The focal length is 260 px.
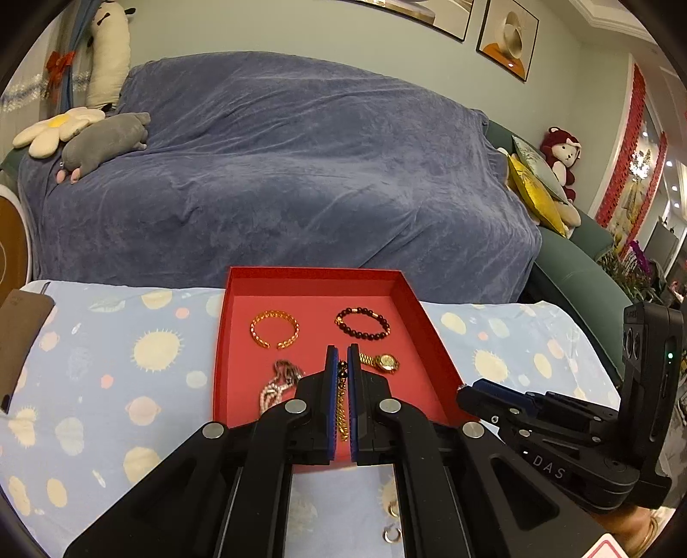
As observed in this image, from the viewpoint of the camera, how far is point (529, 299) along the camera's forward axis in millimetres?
1023

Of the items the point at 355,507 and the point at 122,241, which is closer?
the point at 355,507

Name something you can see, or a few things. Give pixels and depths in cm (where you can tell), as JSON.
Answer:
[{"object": "blue blanket", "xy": [279, 163], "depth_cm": 79.4}, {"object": "dark bead bracelet", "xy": [363, 323]}, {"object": "gold open bangle", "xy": [275, 329]}, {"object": "gold chain necklace", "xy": [342, 419]}, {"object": "red tray", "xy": [241, 275], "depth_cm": 32.2}, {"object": "gold watch", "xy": [384, 363], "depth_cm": 29.3}]

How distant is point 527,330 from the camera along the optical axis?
425mm

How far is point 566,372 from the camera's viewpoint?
35.6 centimetres

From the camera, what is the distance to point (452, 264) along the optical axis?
0.885m

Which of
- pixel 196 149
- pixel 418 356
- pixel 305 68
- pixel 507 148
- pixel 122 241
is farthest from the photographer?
pixel 507 148

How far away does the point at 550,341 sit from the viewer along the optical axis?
0.416m

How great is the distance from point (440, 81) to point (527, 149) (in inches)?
26.99

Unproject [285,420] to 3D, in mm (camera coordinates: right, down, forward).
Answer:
(-18, 39, 71)

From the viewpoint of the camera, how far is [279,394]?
23.8 centimetres

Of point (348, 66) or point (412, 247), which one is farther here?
point (348, 66)

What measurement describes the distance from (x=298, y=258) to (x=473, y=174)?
95.3 cm

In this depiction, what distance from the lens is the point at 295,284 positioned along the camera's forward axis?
35.3 cm

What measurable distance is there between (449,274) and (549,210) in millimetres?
819

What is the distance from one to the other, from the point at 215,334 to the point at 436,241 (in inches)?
29.60

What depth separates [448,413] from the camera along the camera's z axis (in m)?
0.259

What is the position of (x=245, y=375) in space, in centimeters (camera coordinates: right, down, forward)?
(-10.6, 9.2, 25.8)
